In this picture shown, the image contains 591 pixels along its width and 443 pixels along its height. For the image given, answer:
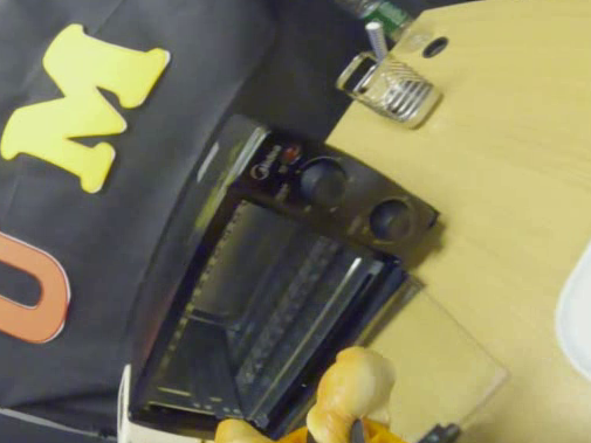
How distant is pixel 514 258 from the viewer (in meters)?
0.263

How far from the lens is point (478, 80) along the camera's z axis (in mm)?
407

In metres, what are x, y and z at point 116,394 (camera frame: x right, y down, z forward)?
(-0.472, 0.473, 0.780)

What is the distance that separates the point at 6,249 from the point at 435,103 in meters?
0.886

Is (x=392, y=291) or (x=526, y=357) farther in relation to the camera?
(x=392, y=291)

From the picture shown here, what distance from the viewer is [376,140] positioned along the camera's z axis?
0.558 m

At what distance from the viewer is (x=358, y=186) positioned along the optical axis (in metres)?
0.273

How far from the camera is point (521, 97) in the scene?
1.086ft

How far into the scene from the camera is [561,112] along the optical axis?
0.905 ft

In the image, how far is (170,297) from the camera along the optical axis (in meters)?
0.285

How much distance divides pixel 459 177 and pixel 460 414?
26.3 centimetres

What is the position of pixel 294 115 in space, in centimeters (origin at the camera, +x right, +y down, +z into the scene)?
(-0.6, -24.8, 74.0)

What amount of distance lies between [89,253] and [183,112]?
38.2 centimetres

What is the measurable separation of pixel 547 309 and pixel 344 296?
17.2 centimetres

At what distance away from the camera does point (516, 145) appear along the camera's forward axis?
0.312 meters

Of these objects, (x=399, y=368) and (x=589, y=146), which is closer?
(x=589, y=146)

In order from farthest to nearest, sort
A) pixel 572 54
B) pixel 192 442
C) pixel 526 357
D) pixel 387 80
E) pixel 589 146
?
1. pixel 192 442
2. pixel 387 80
3. pixel 572 54
4. pixel 589 146
5. pixel 526 357

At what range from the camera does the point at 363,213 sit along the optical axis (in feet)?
0.926

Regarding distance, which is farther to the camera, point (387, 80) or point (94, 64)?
point (94, 64)

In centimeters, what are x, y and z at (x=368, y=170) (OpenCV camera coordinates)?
(5.2, -4.4, 27.0)

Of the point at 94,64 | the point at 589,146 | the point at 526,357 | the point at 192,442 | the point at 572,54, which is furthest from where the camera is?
the point at 94,64

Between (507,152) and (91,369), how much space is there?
0.961 metres

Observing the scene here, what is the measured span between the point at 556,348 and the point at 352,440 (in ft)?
0.592
